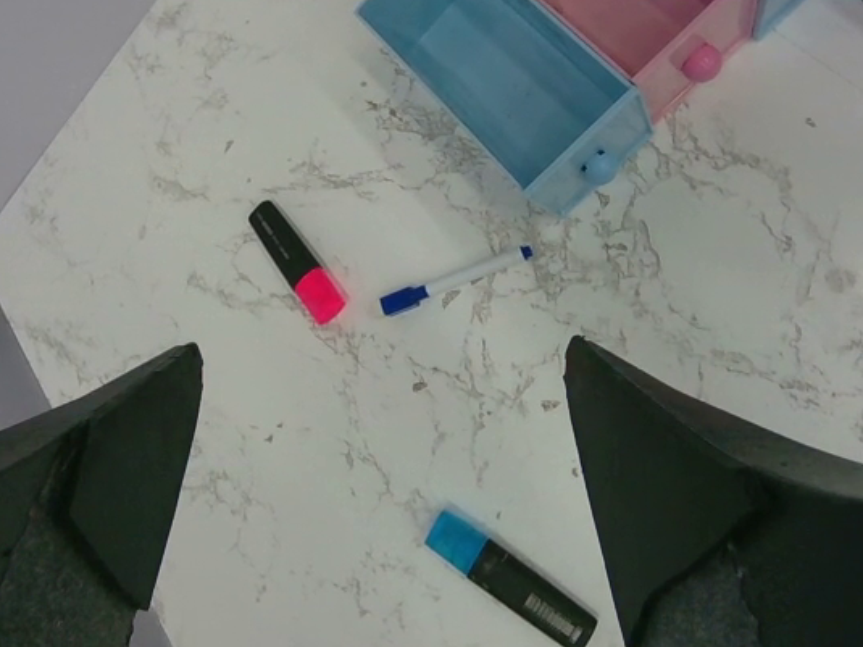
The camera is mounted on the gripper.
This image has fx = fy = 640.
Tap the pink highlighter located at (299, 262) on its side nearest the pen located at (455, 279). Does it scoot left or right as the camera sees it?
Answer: Left
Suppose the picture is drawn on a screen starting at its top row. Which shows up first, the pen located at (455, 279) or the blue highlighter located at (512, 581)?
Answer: The pen
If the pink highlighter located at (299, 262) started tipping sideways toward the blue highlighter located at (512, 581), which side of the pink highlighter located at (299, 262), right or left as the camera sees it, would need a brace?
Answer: Right
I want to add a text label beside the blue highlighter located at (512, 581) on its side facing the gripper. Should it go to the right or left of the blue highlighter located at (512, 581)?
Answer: Left
